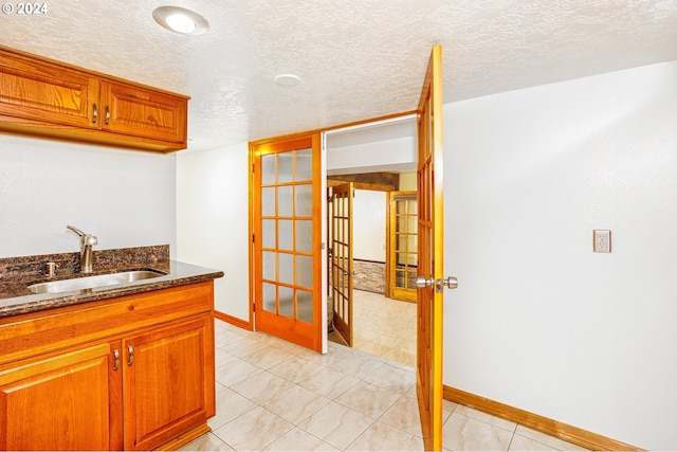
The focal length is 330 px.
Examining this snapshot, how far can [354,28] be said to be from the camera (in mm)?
1370

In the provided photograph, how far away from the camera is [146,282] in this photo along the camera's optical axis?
1.70 m

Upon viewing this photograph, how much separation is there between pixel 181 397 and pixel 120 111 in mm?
1659

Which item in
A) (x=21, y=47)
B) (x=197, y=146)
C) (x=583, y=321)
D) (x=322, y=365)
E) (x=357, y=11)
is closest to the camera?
(x=357, y=11)

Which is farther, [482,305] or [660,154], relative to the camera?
[482,305]

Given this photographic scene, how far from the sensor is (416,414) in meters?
2.15

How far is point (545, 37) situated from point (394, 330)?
10.7ft

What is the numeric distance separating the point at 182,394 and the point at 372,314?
3153mm

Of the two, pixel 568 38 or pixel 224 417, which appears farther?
pixel 224 417

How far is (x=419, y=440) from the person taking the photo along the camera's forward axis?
6.20 ft

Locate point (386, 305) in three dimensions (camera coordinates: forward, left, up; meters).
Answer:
(5.15, -0.75, -1.24)

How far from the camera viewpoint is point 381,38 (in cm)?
146

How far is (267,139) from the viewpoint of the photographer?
11.1ft

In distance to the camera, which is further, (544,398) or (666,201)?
(544,398)

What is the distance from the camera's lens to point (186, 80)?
6.31 feet

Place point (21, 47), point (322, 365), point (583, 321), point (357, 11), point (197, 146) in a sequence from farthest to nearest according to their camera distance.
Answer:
point (197, 146)
point (322, 365)
point (583, 321)
point (21, 47)
point (357, 11)

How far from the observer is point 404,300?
545cm

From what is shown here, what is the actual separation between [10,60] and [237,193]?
2226 millimetres

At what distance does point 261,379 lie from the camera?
8.51 ft

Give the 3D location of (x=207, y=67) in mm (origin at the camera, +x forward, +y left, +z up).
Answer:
(1738, 689, 837)

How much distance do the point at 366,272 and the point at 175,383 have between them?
14.9ft

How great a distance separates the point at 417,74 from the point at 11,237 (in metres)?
2.42

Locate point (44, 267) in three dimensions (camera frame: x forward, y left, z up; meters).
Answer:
(1.90, 1.69, -0.24)
